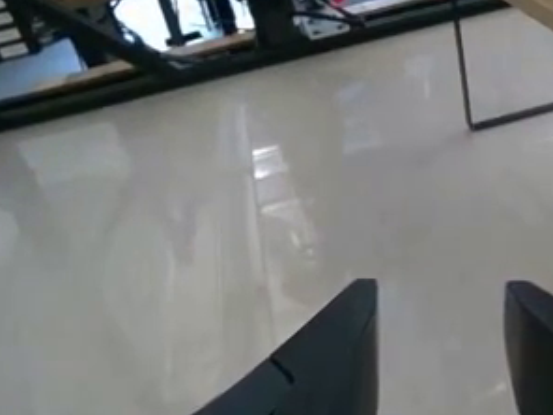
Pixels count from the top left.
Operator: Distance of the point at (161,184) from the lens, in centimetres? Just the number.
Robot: 56.0
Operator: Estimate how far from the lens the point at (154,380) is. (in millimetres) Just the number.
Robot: 356
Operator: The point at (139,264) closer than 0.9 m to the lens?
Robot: yes
